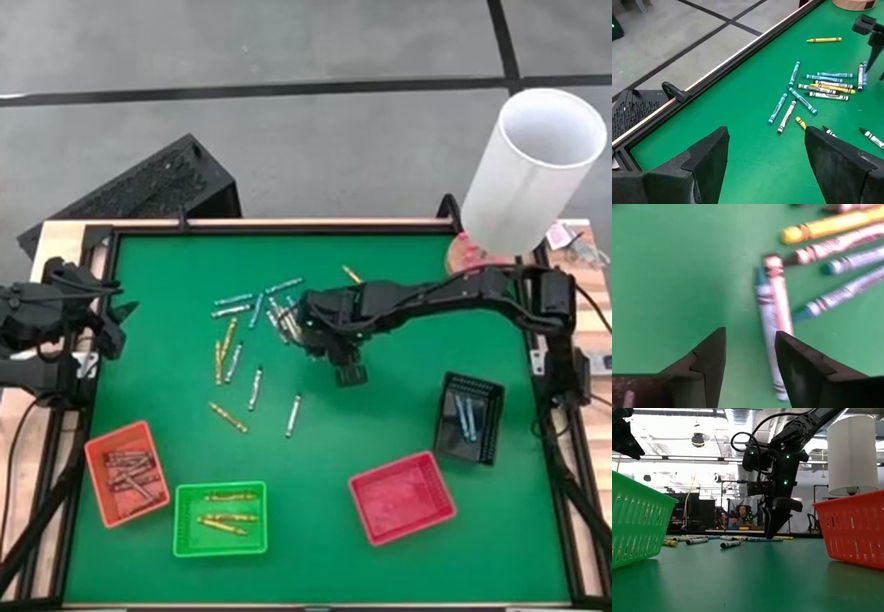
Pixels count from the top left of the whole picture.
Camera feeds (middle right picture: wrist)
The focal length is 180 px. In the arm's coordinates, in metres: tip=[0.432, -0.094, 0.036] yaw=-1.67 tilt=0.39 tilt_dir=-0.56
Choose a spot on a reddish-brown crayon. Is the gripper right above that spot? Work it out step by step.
Reddish-brown crayon: pixel (779, 291)
Spot straight below the gripper: (750, 335)
Error right in the picture: about 0.015 m
Error up in the picture: about 0.028 m
Picture right, in the arm's axes = (cos(yaw), sin(yaw)) = (cos(-1.67), sin(-1.67)) = (-0.099, -0.995)
Picture up, in the arm's axes = (-sin(yaw), cos(yaw)) = (0.995, -0.099)
Move = error right * picture right + error up * picture up = 0.015 * (-0.099, -0.995) + 0.028 * (0.995, -0.099) = (0.026, -0.018) m
Goal = tip + move = (0.432, -0.094) + (0.026, -0.018) = (0.458, -0.112) m
Length of the move = sqrt(0.026^2 + (-0.018)^2) = 0.032 m
Lined up (within 0.02 m)? 0.032 >= 0.02, so no
